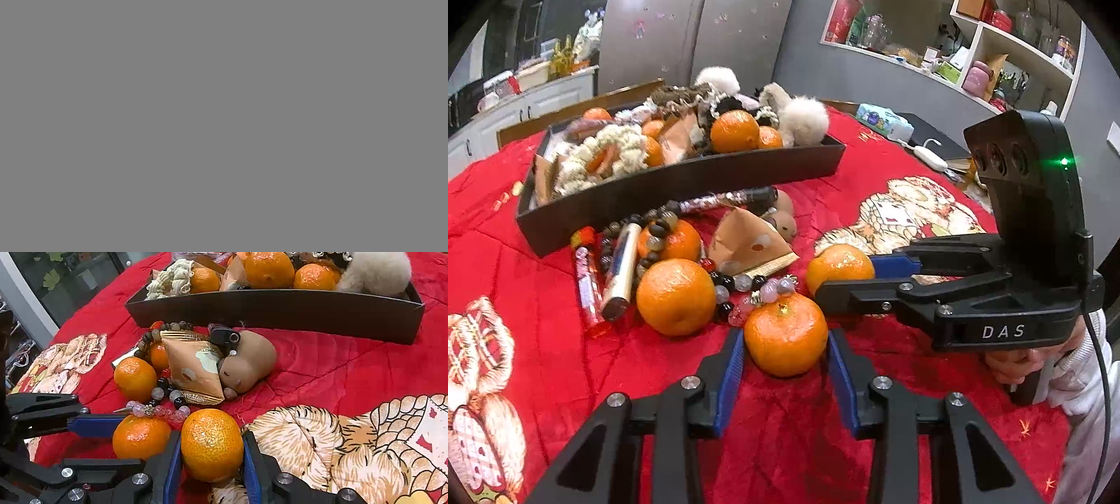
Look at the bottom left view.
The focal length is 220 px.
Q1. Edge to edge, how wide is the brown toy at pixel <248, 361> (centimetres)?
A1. 2.8 centimetres

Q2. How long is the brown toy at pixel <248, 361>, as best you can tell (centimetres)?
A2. 4.8 centimetres

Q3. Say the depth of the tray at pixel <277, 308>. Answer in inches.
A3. 6.5 inches

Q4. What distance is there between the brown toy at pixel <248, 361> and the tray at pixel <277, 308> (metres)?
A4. 0.062 metres

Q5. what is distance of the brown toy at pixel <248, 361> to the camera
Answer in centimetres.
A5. 13.9 centimetres

